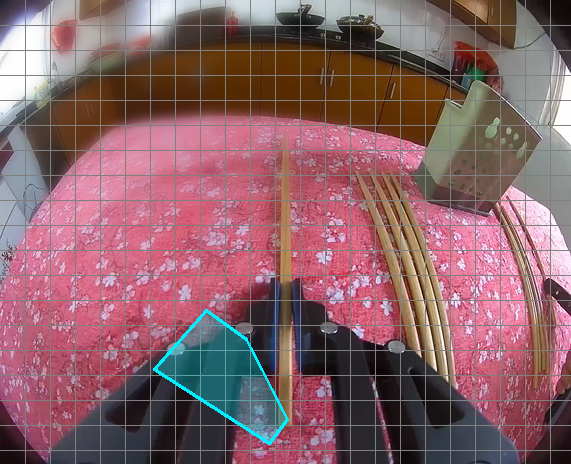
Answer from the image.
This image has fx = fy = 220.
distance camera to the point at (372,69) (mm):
923
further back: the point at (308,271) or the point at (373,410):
point at (308,271)
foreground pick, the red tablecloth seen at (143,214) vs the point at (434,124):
red tablecloth seen at (143,214)
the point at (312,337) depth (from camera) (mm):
73
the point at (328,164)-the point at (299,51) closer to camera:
point at (328,164)
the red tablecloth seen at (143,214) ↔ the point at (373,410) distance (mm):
194
